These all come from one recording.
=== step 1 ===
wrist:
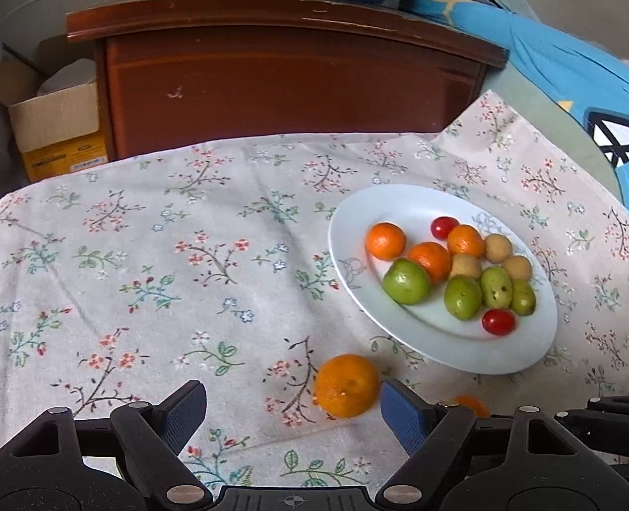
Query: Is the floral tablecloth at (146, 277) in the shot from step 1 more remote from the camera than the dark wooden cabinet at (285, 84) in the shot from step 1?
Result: No.
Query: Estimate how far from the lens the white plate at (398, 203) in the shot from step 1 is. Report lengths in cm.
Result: 33.6 cm.
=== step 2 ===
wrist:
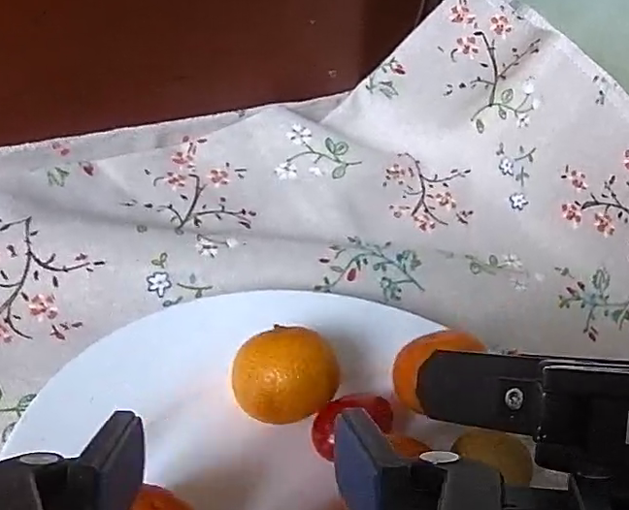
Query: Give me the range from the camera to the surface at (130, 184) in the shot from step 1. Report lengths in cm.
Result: 31.0 cm.
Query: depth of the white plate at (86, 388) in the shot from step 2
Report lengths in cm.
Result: 21.1 cm.
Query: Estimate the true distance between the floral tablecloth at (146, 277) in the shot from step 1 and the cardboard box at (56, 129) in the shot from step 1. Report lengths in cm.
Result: 31.1 cm.
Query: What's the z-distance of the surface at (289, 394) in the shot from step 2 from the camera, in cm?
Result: 22.0 cm.
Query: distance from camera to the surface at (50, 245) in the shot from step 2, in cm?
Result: 26.0 cm.
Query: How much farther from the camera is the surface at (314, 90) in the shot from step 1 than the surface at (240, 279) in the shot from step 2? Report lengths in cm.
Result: 9.3 cm.
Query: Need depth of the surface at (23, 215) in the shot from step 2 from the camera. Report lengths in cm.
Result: 26.7 cm.
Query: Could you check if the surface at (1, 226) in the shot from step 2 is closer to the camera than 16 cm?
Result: No.
